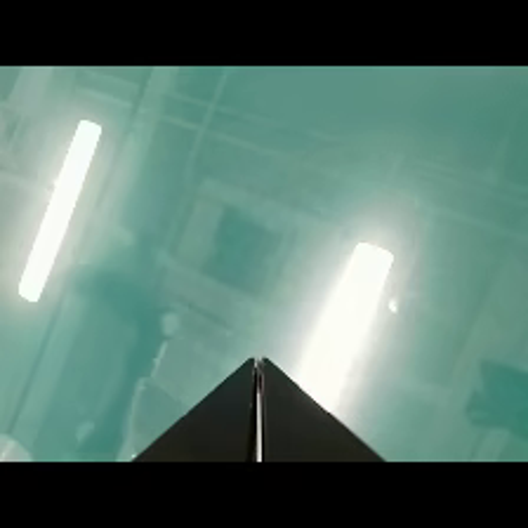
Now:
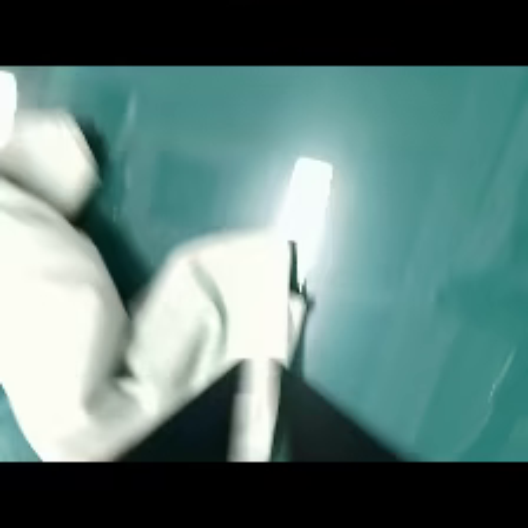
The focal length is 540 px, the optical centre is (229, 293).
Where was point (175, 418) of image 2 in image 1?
on the gripper
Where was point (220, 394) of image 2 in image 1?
on the gripper
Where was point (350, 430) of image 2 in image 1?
on the gripper
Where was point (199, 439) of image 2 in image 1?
on the gripper
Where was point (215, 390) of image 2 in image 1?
on the gripper
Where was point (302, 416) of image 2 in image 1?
on the gripper
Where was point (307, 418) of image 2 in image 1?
on the gripper
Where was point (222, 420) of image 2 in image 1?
on the gripper
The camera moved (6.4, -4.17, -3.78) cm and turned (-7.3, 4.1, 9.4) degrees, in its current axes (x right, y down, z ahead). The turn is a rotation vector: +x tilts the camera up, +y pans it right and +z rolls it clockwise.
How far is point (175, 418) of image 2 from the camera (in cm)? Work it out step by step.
Same point in image 1: it moves with the camera, so can't triangulate
Depth ≈ 12.3 cm
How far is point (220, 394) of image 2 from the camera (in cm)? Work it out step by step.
Same point in image 1: it moves with the camera, so can't triangulate
Depth ≈ 13.6 cm
